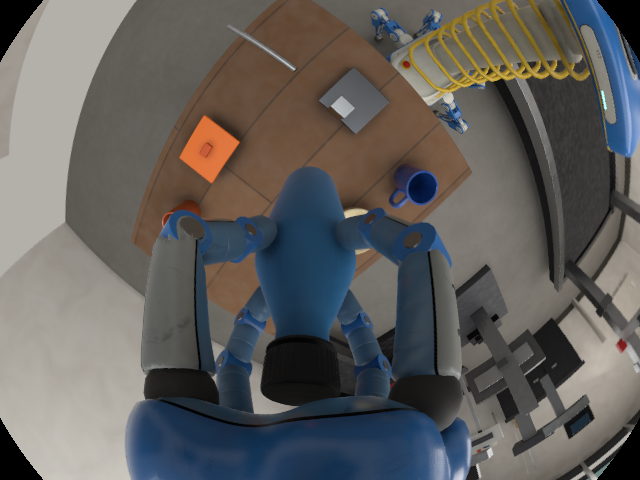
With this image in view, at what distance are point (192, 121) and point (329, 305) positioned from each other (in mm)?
488

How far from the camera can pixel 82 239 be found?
1361 millimetres

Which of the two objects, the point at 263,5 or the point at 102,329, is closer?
the point at 263,5

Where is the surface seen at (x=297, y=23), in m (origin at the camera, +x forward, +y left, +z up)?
(0.284, 0.044, 0.427)

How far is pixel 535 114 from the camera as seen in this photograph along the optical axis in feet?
2.127

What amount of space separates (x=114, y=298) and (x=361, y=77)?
98.05 inches

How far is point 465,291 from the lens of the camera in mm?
1635

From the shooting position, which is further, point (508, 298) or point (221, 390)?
point (508, 298)

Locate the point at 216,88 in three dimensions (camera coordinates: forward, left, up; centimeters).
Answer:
(34.5, 21.3, 31.2)

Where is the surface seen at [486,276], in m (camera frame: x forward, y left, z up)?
(1.564, -1.488, -0.326)

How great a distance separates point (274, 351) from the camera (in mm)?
72

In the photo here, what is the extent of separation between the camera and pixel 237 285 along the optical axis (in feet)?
1.967

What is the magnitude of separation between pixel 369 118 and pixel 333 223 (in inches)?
13.68

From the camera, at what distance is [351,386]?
82.06 inches

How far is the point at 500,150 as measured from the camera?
1100 mm

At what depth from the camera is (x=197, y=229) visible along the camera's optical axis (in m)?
0.066

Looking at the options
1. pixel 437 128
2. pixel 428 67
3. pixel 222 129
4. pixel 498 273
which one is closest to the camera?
pixel 222 129

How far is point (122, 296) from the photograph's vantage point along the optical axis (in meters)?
1.508

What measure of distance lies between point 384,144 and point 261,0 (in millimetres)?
1235

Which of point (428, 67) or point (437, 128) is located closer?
point (437, 128)

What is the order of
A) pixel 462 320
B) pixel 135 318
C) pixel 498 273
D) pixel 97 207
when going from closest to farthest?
pixel 97 207 → pixel 135 318 → pixel 498 273 → pixel 462 320

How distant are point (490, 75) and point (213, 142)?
3.184ft

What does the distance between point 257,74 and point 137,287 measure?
231.2 cm
